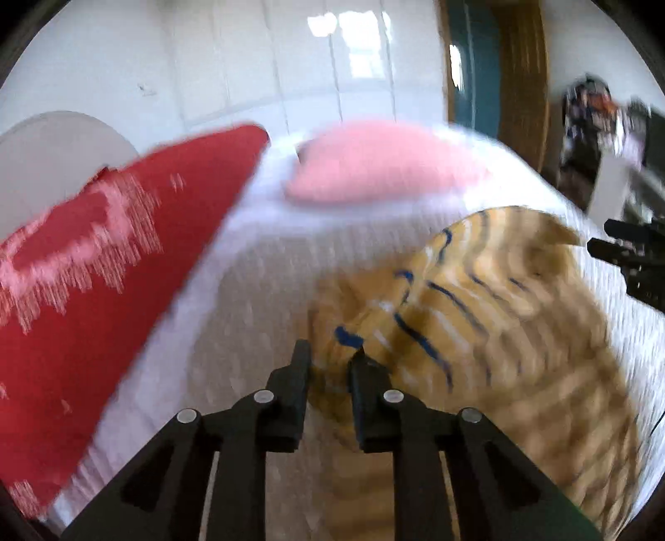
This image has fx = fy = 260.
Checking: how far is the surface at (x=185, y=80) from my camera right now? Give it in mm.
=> 1329 mm
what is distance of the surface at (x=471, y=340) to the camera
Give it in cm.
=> 18.4 cm
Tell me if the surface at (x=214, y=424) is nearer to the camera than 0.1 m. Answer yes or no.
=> yes
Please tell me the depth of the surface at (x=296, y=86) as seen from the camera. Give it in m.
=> 1.505 m
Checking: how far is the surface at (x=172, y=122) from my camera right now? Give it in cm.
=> 141.6 cm
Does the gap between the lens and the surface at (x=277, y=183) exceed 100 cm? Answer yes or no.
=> no
